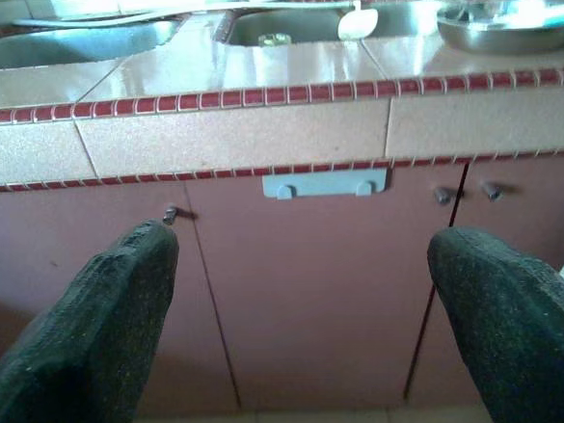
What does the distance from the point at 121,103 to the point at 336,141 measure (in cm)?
19.8

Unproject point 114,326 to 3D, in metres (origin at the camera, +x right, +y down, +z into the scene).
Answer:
(-0.028, 0.019, 0.063)

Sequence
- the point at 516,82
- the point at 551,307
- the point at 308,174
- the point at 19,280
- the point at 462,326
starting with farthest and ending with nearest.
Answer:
the point at 19,280
the point at 308,174
the point at 516,82
the point at 462,326
the point at 551,307

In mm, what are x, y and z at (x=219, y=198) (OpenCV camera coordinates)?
(-76, -15, 463)

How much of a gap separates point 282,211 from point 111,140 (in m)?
0.21

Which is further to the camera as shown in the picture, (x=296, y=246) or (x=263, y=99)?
(x=296, y=246)

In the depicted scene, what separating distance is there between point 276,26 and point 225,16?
0.362ft

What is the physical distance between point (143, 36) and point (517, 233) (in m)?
0.72

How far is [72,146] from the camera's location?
1.181 feet

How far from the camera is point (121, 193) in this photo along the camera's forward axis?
45.4cm

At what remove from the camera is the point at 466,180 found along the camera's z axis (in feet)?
1.46

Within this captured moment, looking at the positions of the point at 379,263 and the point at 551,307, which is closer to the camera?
the point at 551,307

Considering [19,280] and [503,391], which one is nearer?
[503,391]

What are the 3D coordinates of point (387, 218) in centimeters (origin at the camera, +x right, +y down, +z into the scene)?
(12.9, 0.8, 47.9)

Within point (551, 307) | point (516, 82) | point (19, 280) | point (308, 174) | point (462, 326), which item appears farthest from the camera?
point (19, 280)

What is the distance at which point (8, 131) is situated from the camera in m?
0.35

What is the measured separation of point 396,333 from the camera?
63.5 centimetres

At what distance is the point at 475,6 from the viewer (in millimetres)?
430

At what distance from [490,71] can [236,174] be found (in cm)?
24.5

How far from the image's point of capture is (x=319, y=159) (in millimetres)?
372

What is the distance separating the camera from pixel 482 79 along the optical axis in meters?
0.33

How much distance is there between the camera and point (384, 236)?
0.50 m

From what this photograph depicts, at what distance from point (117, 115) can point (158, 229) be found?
0.956ft
